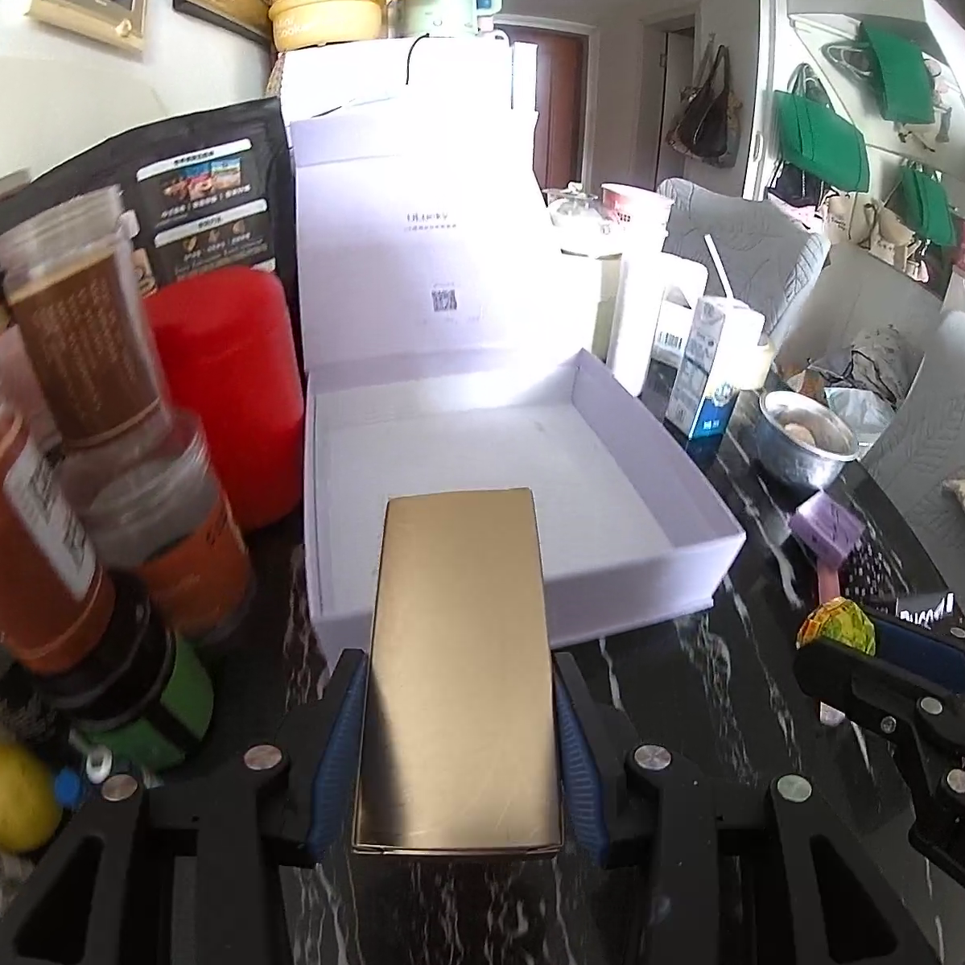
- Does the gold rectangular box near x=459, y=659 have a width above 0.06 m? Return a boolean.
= False
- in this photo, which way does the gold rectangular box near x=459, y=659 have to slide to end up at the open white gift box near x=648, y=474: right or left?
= right
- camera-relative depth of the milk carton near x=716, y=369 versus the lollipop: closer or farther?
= farther
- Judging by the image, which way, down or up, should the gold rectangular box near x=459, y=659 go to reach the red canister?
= up
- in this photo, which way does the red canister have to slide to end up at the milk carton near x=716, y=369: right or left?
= right
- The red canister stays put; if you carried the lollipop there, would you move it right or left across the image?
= left
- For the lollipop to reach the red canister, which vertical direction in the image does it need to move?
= up
